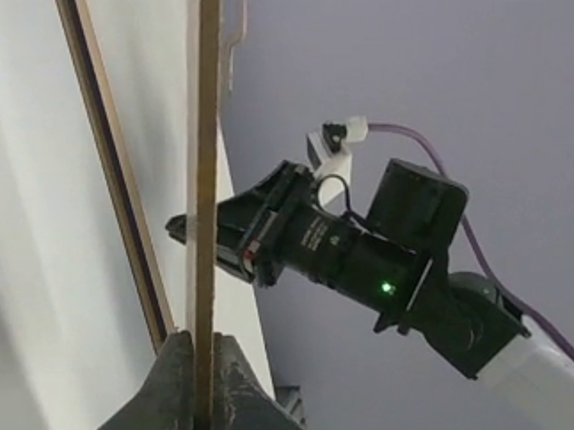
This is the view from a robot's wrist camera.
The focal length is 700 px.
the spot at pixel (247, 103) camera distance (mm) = 904
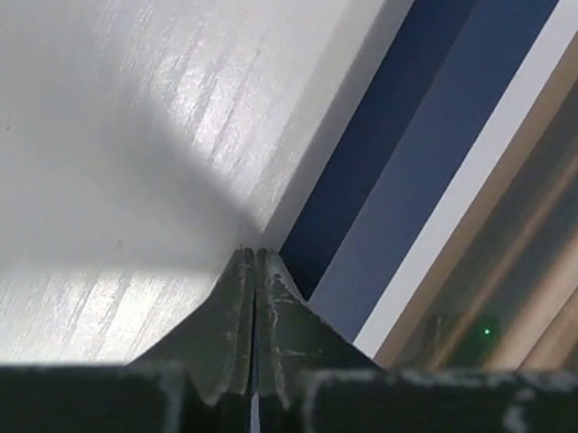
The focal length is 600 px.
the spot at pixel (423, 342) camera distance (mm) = 198
